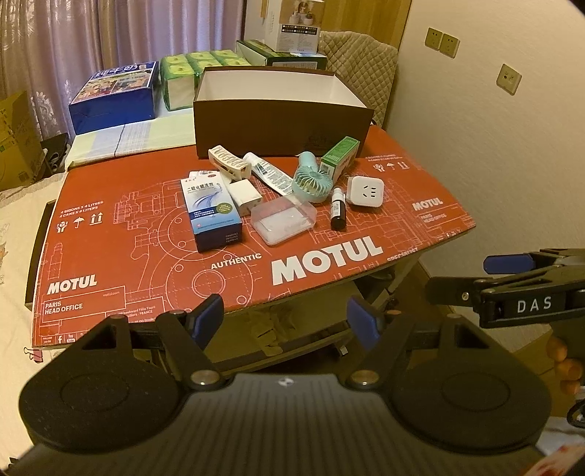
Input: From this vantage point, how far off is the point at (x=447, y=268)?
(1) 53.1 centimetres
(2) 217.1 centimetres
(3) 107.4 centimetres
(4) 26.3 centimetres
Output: (3)
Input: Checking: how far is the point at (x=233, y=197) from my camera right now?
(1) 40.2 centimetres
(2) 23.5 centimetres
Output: (1)
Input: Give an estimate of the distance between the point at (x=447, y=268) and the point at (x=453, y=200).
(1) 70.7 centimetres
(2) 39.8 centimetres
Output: (1)
